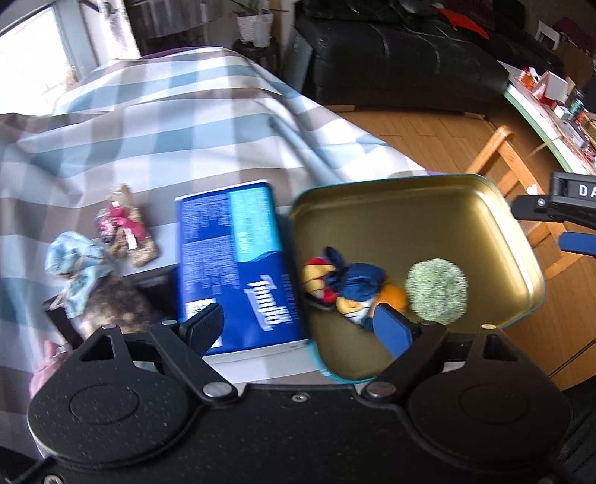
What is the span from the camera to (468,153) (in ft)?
3.210

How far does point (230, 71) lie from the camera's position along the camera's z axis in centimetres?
48.2

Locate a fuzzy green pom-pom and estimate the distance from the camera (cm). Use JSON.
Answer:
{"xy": [437, 290], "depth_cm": 22.5}

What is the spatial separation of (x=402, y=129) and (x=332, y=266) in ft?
3.224

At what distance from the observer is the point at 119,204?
27.7 cm

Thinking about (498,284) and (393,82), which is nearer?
(498,284)

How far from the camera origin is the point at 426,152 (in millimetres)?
952

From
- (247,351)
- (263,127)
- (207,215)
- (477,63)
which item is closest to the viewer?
(247,351)

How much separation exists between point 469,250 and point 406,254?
0.093 meters

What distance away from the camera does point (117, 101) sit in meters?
0.430

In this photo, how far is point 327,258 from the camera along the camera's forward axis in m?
0.243

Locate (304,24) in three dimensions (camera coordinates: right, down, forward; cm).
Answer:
(1.4, -82.3, 80.8)

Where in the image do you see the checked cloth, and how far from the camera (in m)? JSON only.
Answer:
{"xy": [168, 123], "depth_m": 0.382}

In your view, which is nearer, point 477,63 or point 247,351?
point 247,351

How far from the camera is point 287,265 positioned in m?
0.225

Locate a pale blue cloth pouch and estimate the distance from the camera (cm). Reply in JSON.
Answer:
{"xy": [76, 268], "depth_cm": 17.0}

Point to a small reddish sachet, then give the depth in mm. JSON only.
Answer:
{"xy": [125, 227], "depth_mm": 270}

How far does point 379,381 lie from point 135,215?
302 mm

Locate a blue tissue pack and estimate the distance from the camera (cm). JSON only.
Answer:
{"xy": [238, 261], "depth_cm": 22.0}

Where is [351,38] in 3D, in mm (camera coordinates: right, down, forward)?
(171, -689, 738)

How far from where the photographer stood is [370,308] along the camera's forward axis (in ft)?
0.748

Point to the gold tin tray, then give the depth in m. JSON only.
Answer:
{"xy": [428, 223], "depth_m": 0.315}

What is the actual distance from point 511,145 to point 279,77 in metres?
1.024
